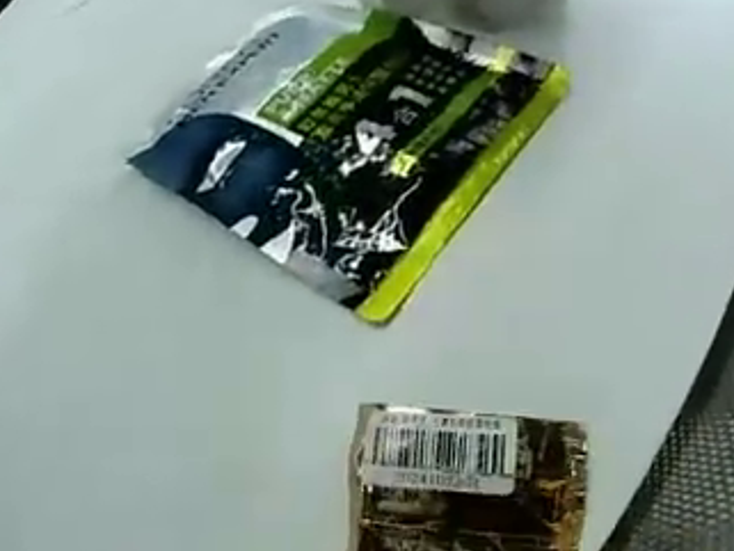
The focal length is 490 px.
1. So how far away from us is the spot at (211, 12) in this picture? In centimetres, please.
The camera is 25.7 centimetres from the spot at (211, 12).
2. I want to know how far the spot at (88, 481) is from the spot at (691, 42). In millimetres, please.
I get 303 millimetres.
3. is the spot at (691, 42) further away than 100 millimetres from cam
yes
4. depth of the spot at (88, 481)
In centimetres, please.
Roughly 14.8 centimetres.
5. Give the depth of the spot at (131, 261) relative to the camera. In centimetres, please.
That's 18.1 centimetres.
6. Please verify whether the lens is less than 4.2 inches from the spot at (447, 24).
no
